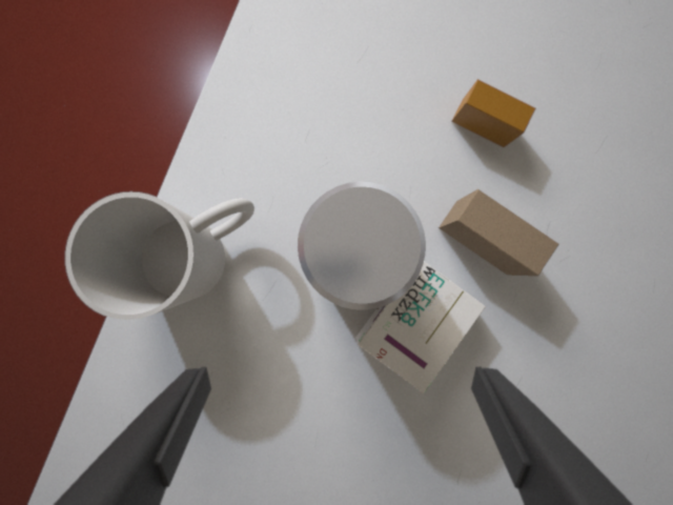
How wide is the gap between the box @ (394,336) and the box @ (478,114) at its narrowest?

12.8 cm

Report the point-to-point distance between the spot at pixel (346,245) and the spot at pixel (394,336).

11.3 cm

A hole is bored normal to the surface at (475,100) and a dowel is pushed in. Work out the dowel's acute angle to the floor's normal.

1°

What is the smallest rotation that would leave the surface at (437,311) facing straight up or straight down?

0°

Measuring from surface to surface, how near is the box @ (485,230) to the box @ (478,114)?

6.3 cm

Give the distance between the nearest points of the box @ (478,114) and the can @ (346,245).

11.3 cm

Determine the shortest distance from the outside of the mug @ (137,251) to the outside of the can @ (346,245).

4.7 cm

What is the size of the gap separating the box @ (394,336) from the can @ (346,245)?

0.9 cm

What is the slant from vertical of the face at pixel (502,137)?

0°

